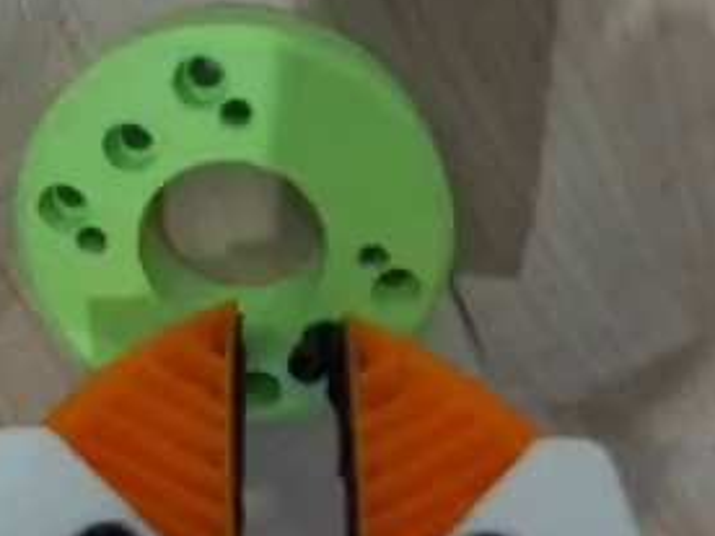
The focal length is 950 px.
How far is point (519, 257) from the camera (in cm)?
21.1
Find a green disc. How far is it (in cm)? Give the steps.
Location: (234, 86)
Edges: (33, 140), (448, 271)
Size in pixels = √((448 - 33)² + (271 - 140)²) = 435 px
Actual size ≈ 8.6 cm
Distance from the camera = focal length · actual size / size in pixels = 950 · 8.6 / 435 = 18.8 cm
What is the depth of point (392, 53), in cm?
19.0
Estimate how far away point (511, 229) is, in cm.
20.8
